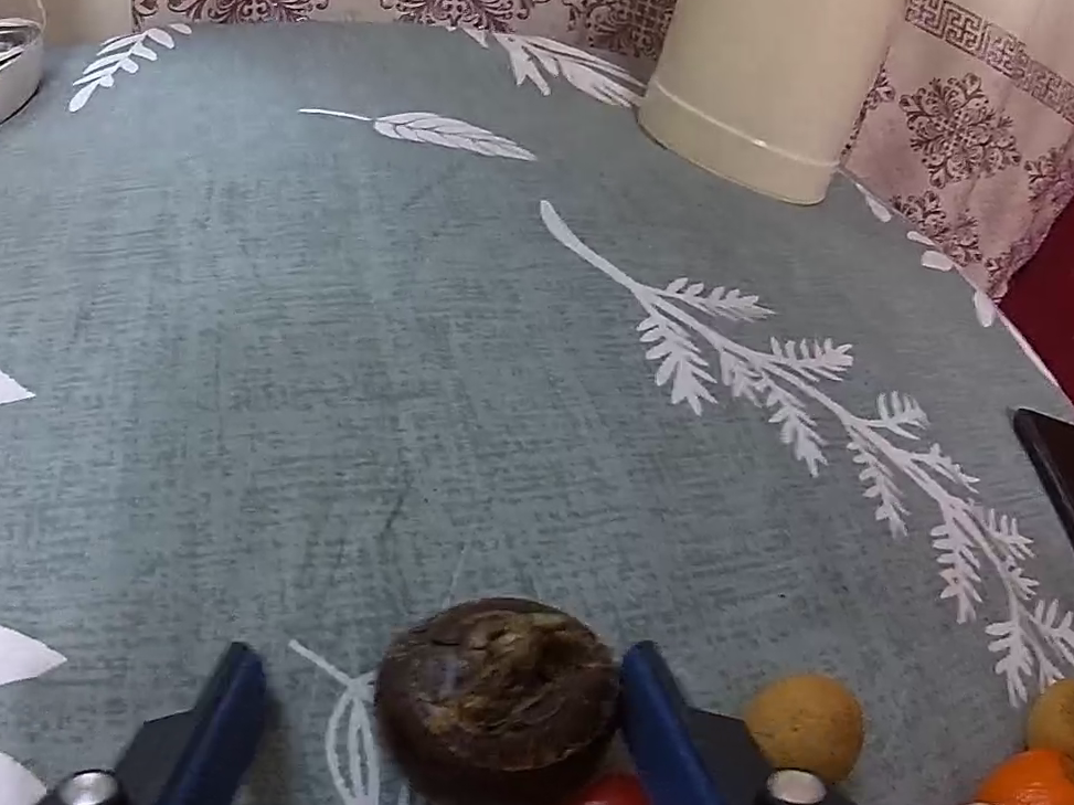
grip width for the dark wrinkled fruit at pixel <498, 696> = 4 centimeters
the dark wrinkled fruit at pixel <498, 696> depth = 10 centimeters
